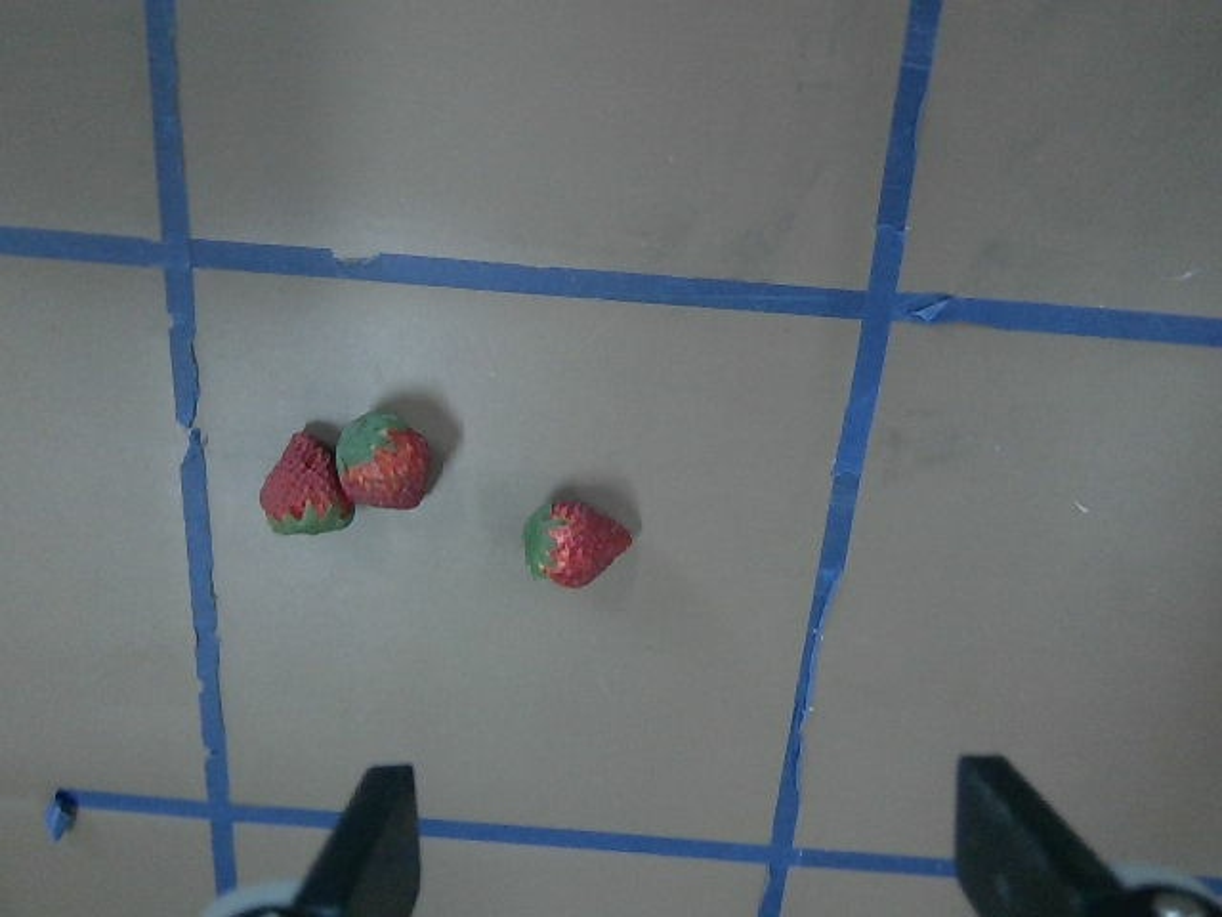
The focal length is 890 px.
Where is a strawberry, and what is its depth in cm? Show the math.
Pixel: (575, 543)
Endpoints: (535, 575), (599, 512)
Span in pixels = √((599 − 535)² + (575 − 512)²) = 90 px
Actual span ≈ 3.2 cm
Depth = focal length × actual span ÷ span in pixels = 890 × 3.2 ÷ 90 = 31.6 cm
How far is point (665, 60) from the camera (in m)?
0.28
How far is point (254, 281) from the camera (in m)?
0.31
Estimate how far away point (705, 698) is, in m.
0.36
